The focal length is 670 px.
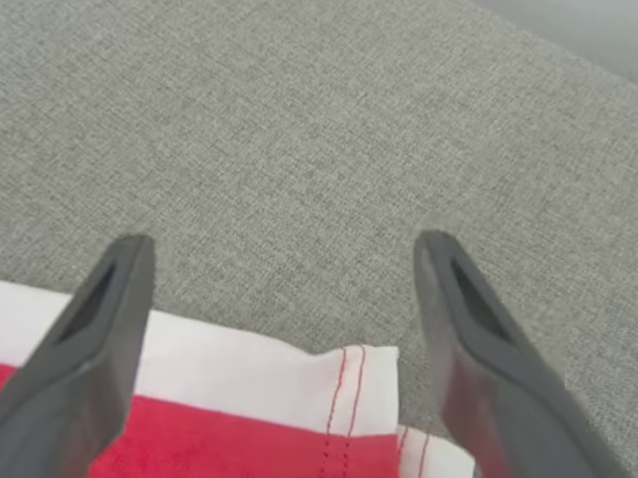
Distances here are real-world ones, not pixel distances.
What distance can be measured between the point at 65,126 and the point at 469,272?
0.153 metres

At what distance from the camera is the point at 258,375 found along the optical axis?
17.1cm

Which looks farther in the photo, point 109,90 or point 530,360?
point 109,90

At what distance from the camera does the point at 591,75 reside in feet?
0.753

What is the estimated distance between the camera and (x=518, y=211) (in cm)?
20.0

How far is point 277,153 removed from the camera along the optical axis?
20.4 centimetres

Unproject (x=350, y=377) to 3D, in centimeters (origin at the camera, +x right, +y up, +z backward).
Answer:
(0.8, -3.5, -17.4)

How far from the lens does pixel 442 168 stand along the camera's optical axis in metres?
0.205

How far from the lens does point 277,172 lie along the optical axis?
0.660 feet

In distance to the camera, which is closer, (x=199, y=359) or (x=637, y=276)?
(x=199, y=359)

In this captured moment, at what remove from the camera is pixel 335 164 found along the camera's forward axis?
20.3 cm

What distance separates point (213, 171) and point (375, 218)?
0.051 m

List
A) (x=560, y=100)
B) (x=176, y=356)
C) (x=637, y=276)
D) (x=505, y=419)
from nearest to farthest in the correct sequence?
(x=505, y=419) < (x=176, y=356) < (x=637, y=276) < (x=560, y=100)

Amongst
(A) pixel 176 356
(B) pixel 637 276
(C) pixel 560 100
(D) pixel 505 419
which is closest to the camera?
(D) pixel 505 419

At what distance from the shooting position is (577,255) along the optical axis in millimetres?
195

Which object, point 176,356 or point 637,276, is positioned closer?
point 176,356

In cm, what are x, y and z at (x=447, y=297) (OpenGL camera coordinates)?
(1.8, -0.8, -9.6)

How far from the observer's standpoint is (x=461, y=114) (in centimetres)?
21.6

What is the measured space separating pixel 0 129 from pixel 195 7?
0.258 feet

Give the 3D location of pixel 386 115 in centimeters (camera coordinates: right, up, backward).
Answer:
(2.2, 4.0, -21.3)

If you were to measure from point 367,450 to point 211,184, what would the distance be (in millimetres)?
87

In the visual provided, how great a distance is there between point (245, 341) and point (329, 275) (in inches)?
1.20
